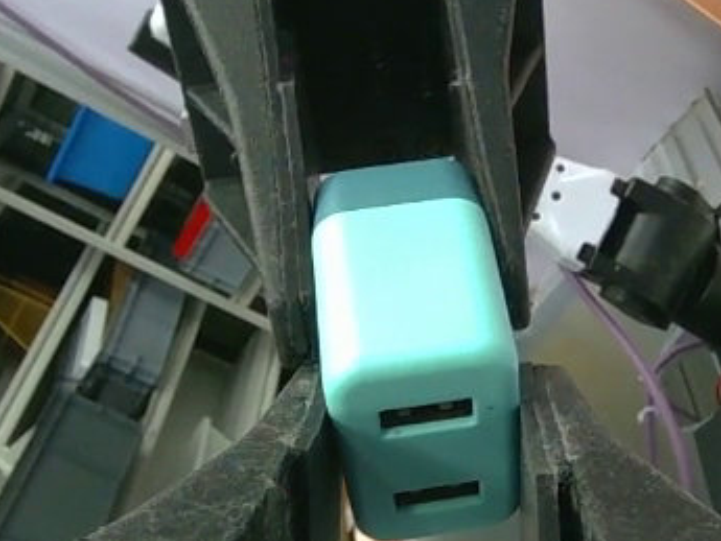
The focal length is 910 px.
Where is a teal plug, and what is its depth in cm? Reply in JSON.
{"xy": [419, 354], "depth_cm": 11.9}
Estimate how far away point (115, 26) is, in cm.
77.8
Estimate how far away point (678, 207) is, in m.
0.575
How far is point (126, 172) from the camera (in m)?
2.446
